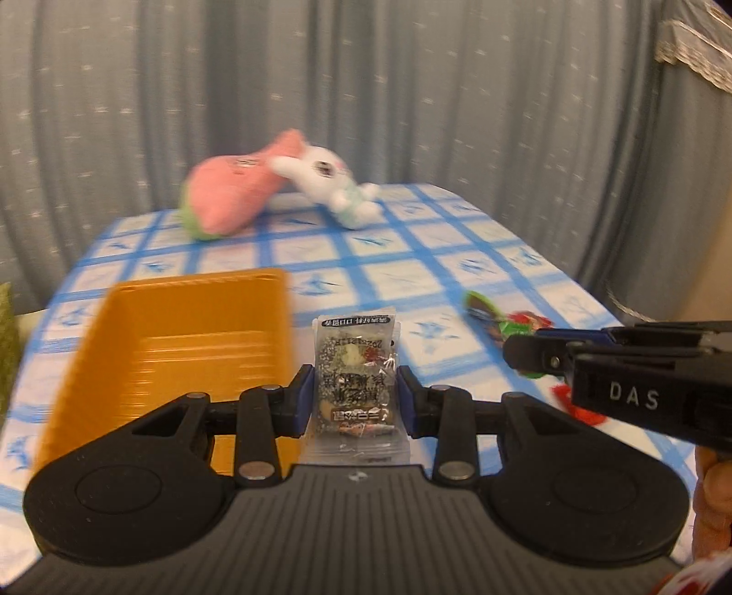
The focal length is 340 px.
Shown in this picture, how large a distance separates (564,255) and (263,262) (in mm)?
1127

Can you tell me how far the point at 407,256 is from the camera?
0.516 meters

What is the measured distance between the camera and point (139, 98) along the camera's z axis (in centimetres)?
54.8

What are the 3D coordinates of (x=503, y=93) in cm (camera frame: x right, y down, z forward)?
(39.3, -52.7, 74.9)

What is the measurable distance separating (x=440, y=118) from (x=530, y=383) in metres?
0.733

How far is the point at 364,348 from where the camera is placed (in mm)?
158

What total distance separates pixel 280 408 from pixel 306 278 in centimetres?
36.7

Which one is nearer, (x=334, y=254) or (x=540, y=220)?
(x=334, y=254)

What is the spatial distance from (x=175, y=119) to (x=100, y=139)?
0.641ft

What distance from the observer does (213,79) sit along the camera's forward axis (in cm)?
62.0

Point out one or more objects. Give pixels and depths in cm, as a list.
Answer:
- orange tray [137, 321]: 33.4 cm
- white plush rabbit [330, 183]: 51.7 cm
- blue-and-white checked tablecloth [412, 256]: 51.6 cm

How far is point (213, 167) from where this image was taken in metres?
0.506

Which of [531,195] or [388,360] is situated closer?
[388,360]

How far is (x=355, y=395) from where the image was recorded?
0.142m

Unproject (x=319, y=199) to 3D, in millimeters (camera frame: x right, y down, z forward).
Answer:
(-60, -143, 529)

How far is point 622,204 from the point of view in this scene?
1.042 meters

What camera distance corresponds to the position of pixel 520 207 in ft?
3.546
